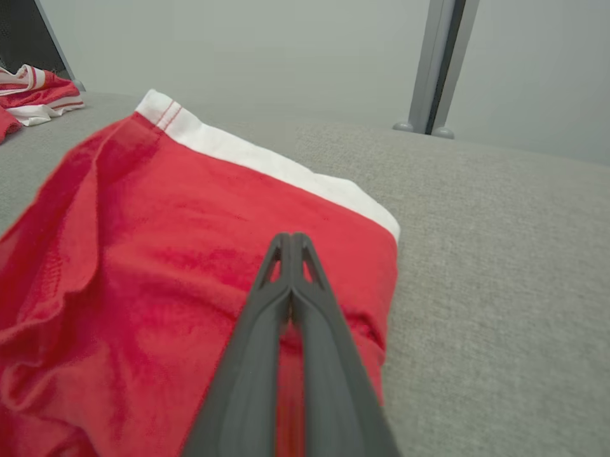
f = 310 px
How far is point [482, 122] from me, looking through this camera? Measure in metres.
0.512 metres
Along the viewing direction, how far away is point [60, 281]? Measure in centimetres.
11.7 centimetres
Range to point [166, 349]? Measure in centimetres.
10.7 centimetres
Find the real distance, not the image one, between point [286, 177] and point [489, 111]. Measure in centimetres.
48.4 centimetres
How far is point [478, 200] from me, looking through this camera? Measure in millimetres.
210 millimetres
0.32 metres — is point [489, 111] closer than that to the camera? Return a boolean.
False
